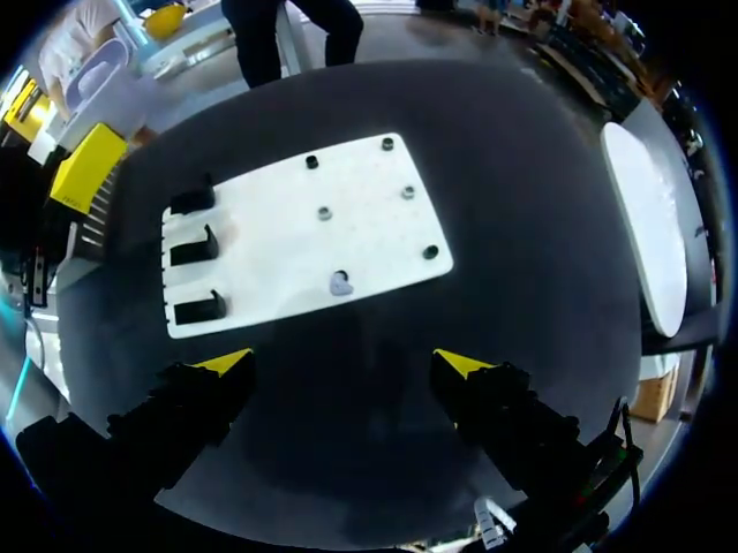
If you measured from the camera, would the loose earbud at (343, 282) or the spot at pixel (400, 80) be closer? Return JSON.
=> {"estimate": "loose earbud at (343, 282)"}
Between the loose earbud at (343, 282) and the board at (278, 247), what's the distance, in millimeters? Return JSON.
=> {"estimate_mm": 68}
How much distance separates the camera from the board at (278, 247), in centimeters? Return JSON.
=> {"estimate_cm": 21.4}
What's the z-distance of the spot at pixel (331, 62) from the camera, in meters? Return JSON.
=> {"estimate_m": 0.768}
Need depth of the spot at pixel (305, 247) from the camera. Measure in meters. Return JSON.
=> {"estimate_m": 0.212}
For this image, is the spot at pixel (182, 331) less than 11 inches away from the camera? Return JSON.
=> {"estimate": true}
